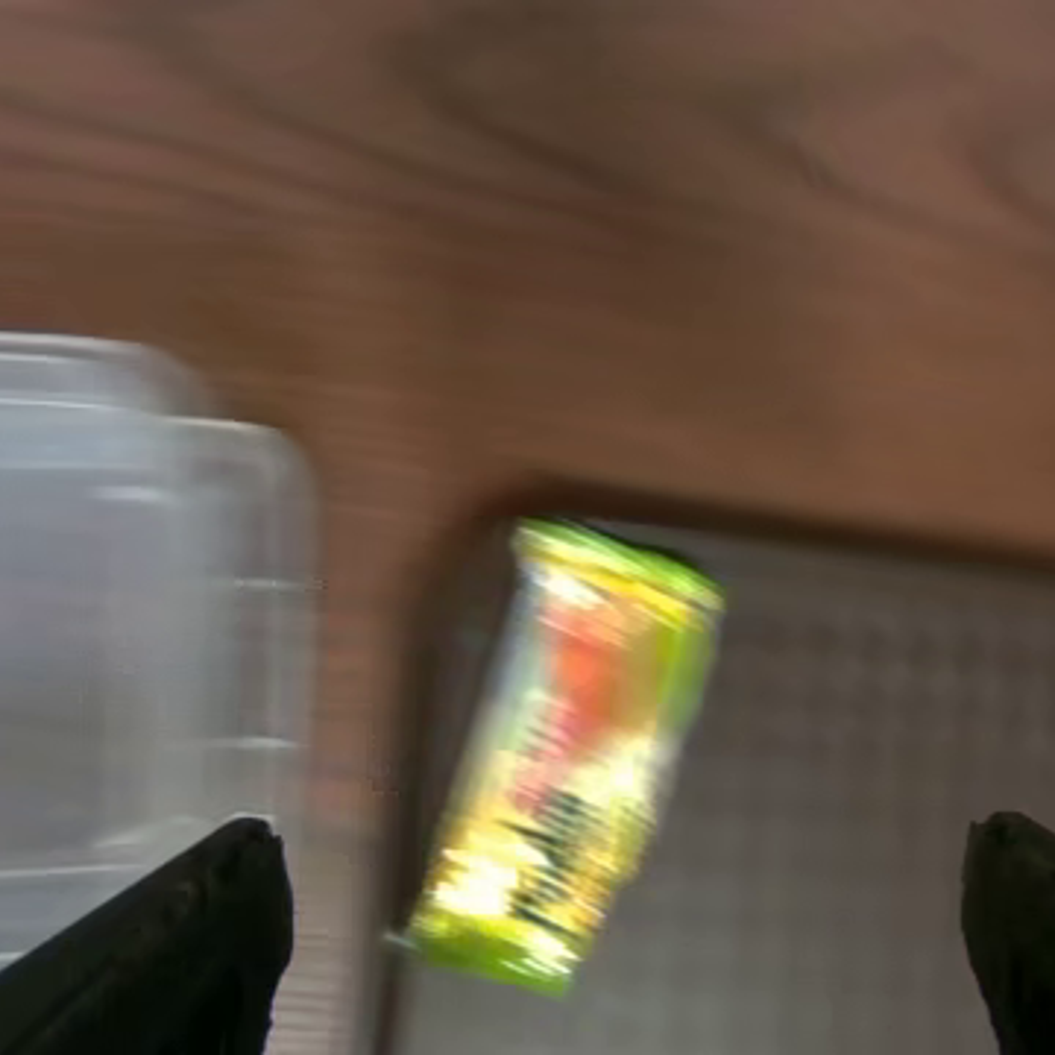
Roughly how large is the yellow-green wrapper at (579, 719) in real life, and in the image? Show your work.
Real span ~ 13.2 cm
Endpoints: (509, 979), (627, 546)
Span in the image = sqrt((627 - 509)**2 + (979 - 546)**2) = 449 px
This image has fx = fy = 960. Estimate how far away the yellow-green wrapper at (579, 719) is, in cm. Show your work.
Distance = focal length * real span / span in the image = 960 * 13.2 / 449 = 28.2 cm
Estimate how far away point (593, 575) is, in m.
0.28
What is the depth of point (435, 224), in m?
0.31
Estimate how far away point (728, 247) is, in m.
0.33
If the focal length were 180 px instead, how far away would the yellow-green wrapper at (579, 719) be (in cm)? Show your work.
Distance = focal length * real span / span in the image = 180 * 13.2 / 449 = 5.3 cm
